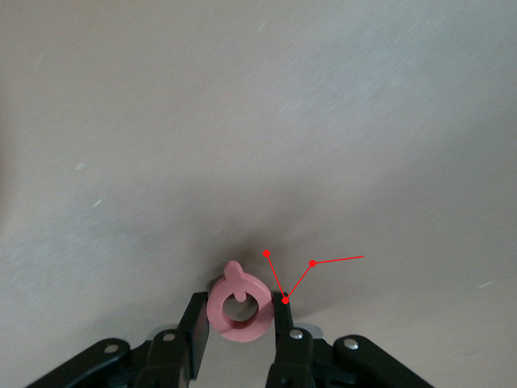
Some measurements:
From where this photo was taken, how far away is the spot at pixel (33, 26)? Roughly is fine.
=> 15 cm.
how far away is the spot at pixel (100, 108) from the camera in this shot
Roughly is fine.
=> 16 cm.
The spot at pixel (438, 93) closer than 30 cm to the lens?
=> Yes.
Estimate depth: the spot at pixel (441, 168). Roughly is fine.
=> 16 cm.
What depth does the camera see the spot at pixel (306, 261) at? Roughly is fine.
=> 16 cm.
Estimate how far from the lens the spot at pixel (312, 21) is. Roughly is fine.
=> 15 cm.
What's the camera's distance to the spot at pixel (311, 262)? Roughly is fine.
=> 16 cm.
